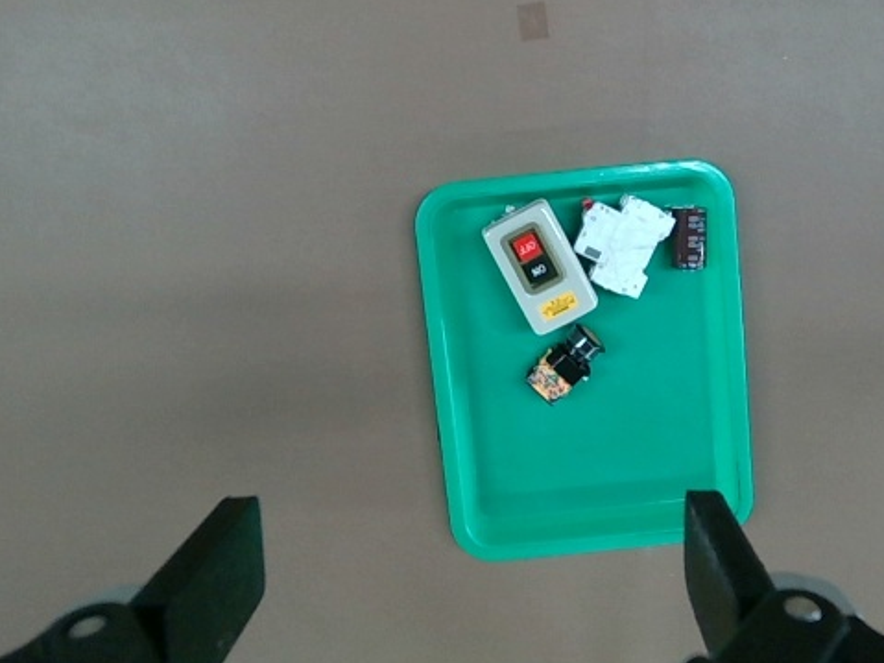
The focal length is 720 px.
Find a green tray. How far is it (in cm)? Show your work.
Position in the image: (571, 499)
Endpoints: (570, 172), (605, 549)
Apparent size = √((605 − 570)² + (549 − 172)²) = 379 px
Actual size ≈ 33.1 cm
Distance = focal length × actual size ÷ apparent size = 720 × 33.1 ÷ 379 = 62.9 cm
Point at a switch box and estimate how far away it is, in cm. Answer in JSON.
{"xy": [532, 272], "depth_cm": 56.8}
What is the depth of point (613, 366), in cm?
62.7
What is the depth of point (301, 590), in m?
0.654
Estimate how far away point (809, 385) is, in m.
0.632
